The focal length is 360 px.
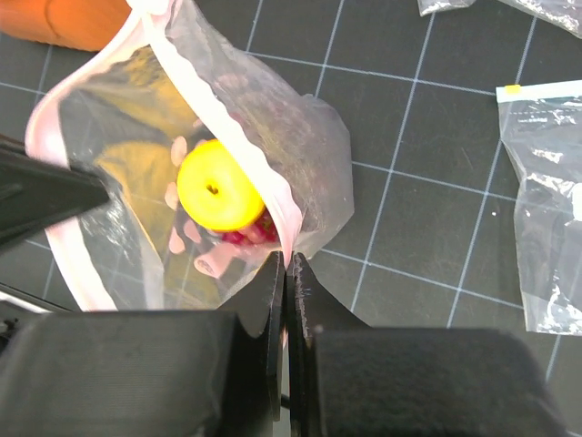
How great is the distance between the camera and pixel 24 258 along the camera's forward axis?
0.519 meters

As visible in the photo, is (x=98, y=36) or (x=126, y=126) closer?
(x=126, y=126)

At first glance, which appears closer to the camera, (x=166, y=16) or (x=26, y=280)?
(x=166, y=16)

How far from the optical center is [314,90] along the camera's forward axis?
43.2 cm

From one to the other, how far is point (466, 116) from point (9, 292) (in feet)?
2.179

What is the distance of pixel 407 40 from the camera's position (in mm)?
410

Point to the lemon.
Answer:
(218, 187)

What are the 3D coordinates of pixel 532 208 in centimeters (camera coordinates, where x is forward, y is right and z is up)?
(37.1, 25.3, 1.1)

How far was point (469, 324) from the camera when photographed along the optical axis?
0.382 meters

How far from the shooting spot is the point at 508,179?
0.379 m

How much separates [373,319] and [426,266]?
3.33 inches

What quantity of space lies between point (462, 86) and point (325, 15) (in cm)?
18.5

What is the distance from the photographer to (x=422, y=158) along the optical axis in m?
0.401

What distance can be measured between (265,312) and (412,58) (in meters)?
0.411

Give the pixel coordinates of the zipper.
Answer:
[244, 150]

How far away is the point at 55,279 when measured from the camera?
0.504 meters

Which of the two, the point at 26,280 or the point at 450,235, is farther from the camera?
the point at 26,280

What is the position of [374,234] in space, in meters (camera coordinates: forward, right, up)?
(0.408, 0.094, -0.019)

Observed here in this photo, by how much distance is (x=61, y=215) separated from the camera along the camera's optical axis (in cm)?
16.7
